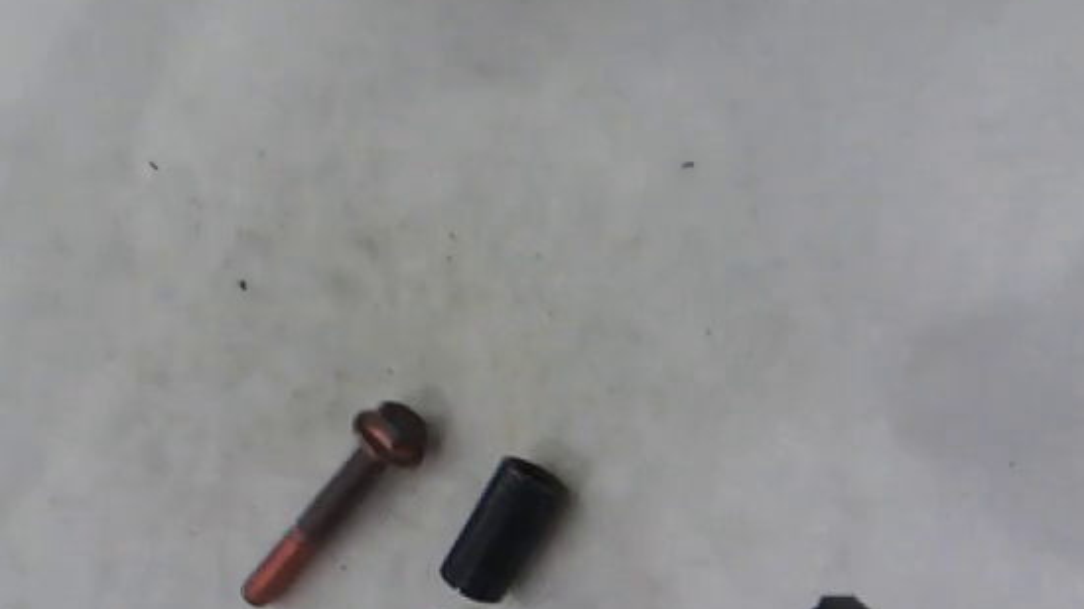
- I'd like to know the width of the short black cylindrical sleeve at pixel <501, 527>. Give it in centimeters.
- Approximately 1.9 cm
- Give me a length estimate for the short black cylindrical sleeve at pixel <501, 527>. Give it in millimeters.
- Approximately 34 mm
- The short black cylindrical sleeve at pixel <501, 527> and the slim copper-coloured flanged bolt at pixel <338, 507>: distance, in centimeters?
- Approximately 5.3 cm
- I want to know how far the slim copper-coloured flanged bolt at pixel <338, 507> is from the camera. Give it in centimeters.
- Approximately 24.6 cm
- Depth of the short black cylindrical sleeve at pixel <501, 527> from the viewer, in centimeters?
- Approximately 21.8 cm
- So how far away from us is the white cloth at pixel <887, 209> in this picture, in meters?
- Approximately 0.204 m
